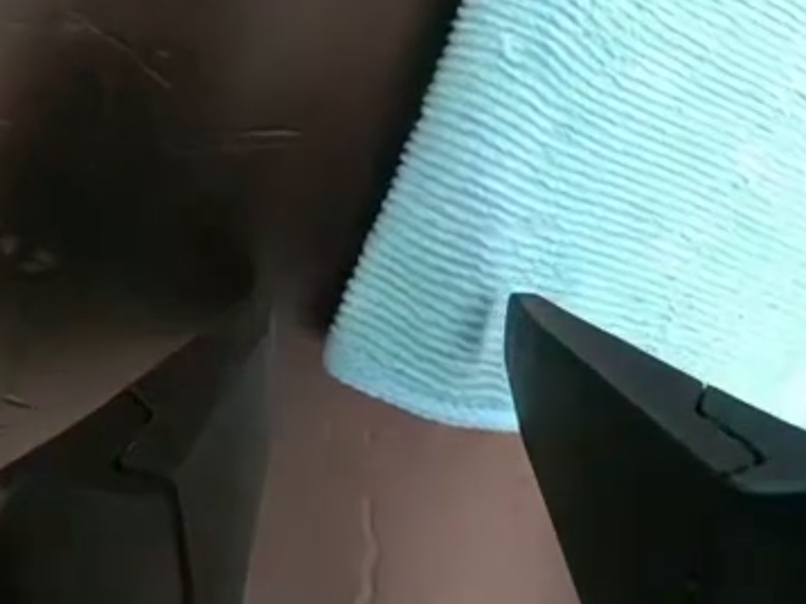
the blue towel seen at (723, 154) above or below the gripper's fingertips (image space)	Above
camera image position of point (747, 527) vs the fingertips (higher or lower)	Lower
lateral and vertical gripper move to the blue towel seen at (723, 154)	Right by 5.8 cm, then up by 2.1 cm
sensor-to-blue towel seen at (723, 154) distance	12.5 cm
